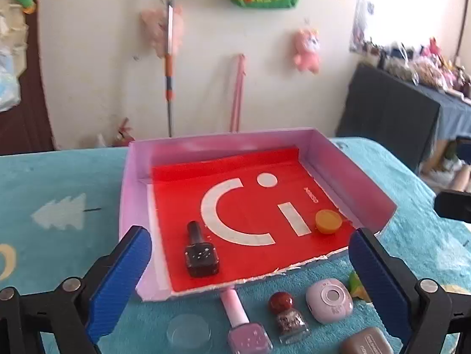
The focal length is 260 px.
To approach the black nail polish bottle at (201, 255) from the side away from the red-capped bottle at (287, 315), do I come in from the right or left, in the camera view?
left
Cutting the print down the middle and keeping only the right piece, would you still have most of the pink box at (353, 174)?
yes
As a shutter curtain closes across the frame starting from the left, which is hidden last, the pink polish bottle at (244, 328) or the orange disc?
the orange disc
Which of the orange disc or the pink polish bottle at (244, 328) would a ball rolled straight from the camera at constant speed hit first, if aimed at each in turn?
the pink polish bottle
